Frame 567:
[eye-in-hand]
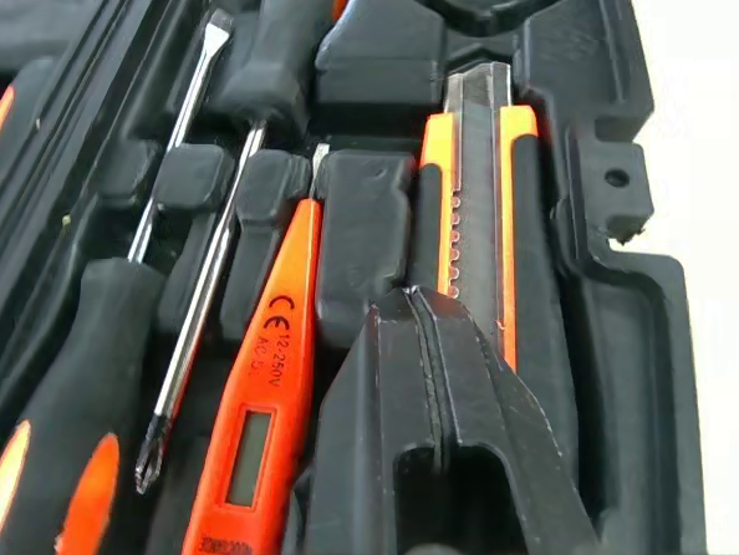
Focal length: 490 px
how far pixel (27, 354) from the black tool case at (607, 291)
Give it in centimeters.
12.8 cm.
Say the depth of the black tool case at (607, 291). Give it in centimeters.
10.0 cm.
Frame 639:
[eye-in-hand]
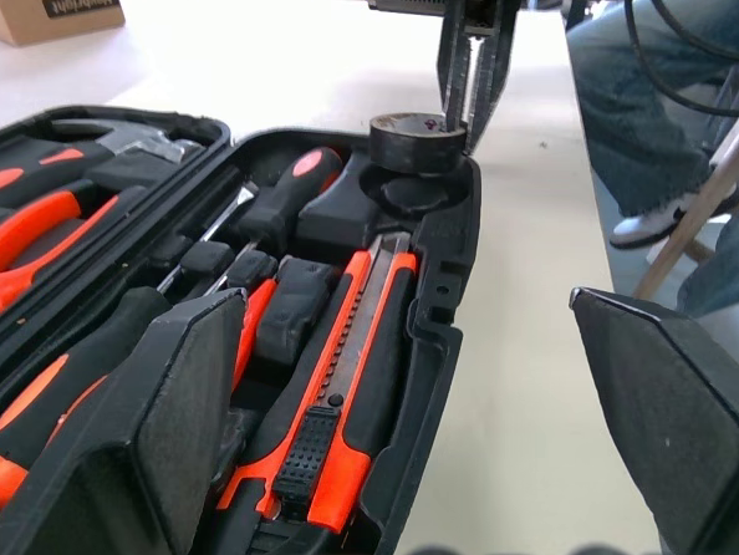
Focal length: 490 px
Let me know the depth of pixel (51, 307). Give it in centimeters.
17.9 cm.
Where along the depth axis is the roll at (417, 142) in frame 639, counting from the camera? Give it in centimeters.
23.9 cm.
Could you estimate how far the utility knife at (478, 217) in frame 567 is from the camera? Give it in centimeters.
11.6 cm.
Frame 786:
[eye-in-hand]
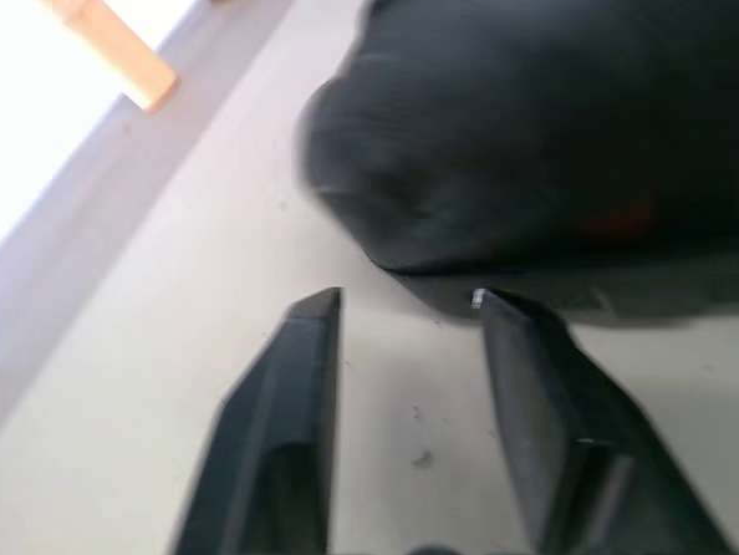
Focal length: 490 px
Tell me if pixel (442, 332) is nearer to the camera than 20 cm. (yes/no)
Yes.
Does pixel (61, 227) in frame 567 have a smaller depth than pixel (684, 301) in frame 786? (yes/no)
No.
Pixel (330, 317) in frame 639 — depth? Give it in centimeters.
19.0 cm.
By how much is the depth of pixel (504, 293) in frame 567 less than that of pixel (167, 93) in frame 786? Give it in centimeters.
34.3 cm.
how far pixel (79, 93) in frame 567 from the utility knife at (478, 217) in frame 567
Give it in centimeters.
11.5 cm.
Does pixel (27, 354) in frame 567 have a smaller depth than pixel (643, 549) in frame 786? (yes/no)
No.
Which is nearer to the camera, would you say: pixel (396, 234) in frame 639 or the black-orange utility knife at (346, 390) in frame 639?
The black-orange utility knife at (346, 390) in frame 639.
